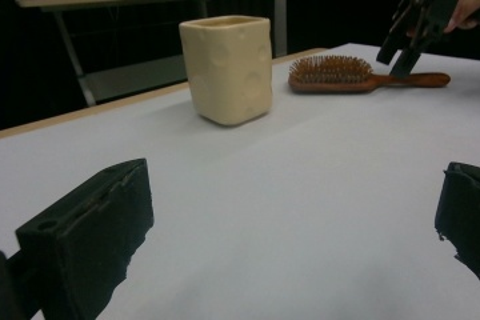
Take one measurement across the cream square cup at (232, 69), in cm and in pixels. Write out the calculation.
Physical size ≈ 9.7 cm
Endpoints: (187, 72), (271, 68)
Size in pixels = √((271 - 187)² + (72 - 68)²) = 84 px
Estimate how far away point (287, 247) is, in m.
0.188
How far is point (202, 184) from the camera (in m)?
0.250
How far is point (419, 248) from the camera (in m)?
0.182
